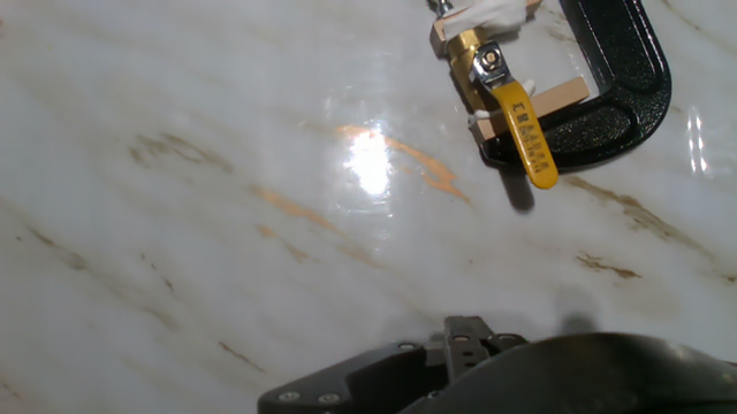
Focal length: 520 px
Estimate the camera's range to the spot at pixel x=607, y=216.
I'd say 0.367m.

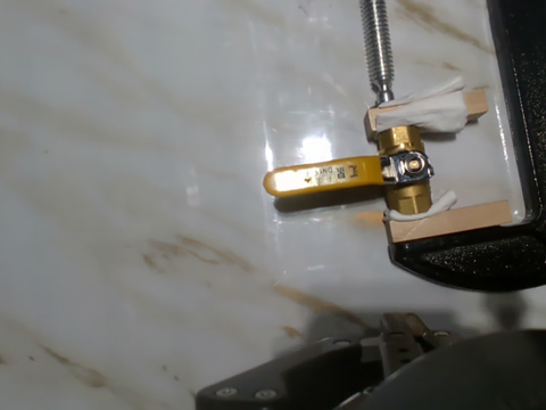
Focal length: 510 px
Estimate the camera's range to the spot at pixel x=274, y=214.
I'd say 0.353m.

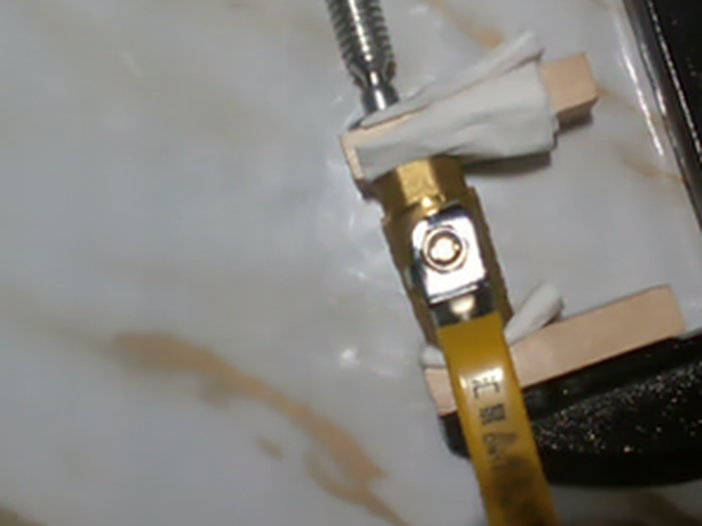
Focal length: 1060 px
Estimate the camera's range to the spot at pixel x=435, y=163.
I'd say 0.303m.

